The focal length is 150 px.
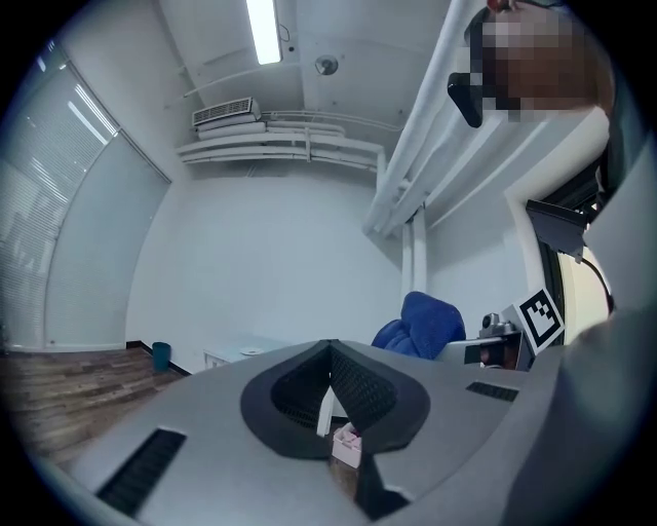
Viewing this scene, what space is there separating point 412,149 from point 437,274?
93.0 cm

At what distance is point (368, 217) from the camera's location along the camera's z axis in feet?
4.666

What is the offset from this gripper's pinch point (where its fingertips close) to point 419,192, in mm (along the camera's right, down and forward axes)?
(607, -536, 794)

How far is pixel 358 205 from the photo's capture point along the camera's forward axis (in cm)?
172.7

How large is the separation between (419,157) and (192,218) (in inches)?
109.92

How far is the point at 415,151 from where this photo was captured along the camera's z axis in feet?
2.154

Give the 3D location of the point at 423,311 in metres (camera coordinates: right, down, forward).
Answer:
(0.125, 0.063, 0.180)

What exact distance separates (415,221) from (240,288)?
170.0cm

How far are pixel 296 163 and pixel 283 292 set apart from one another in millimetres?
1713

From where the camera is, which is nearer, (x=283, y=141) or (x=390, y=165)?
(x=390, y=165)

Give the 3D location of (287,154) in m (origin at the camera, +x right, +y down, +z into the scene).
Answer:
(-0.472, -1.283, 1.564)

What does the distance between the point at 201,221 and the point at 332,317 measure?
1.953m

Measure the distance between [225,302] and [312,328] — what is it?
0.914 meters

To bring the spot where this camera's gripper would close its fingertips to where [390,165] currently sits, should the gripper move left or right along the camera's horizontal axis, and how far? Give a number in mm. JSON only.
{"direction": "right", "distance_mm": 377}

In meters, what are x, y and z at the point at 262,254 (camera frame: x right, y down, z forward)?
(-0.679, -0.100, 1.520)

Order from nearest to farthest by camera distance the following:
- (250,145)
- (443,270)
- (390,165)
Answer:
(390,165)
(443,270)
(250,145)

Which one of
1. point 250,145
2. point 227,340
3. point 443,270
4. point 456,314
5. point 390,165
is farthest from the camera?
point 250,145

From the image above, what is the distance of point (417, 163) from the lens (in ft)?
4.305

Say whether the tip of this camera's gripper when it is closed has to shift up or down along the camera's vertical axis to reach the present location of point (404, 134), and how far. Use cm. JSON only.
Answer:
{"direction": "up", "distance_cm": 71.5}

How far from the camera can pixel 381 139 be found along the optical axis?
158.9 centimetres

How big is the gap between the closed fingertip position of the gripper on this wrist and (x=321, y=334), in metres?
1.364

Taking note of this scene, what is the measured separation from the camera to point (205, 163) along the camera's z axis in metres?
1.853

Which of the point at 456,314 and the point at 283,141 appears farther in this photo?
the point at 283,141

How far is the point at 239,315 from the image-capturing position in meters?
1.341

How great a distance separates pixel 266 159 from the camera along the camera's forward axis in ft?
6.273

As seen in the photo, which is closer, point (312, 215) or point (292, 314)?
point (292, 314)

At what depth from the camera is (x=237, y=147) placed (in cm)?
146.6
